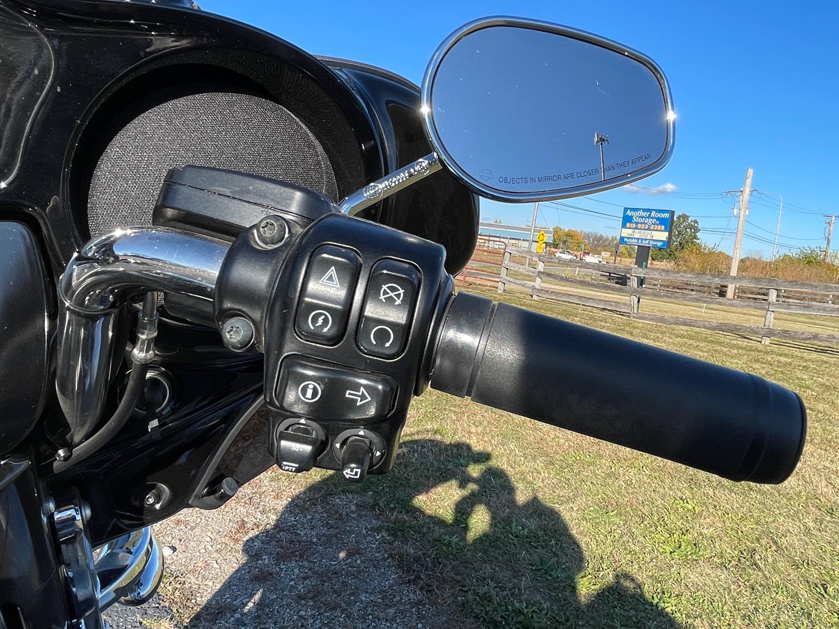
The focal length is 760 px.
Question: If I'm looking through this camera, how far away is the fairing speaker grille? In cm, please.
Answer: 46.7

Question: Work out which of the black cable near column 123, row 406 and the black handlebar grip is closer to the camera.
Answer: black handlebar grip

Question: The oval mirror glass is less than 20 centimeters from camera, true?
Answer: nope

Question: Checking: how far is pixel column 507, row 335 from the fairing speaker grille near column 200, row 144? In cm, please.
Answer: 26.8

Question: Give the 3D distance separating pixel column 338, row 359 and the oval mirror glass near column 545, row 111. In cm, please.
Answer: 24.0

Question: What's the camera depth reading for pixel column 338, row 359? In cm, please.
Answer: 26.6

